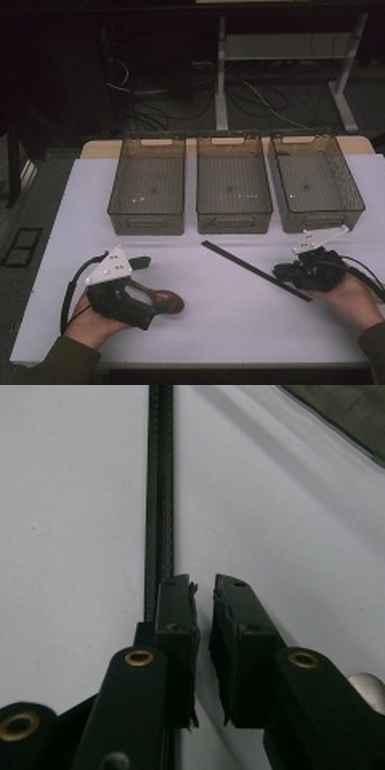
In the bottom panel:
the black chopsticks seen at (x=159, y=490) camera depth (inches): 5.6
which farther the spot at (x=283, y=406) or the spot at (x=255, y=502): spot at (x=283, y=406)
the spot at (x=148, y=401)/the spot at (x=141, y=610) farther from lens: spot at (x=148, y=401)
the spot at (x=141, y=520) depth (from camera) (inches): 5.3
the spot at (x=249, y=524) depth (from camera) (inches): 5.3
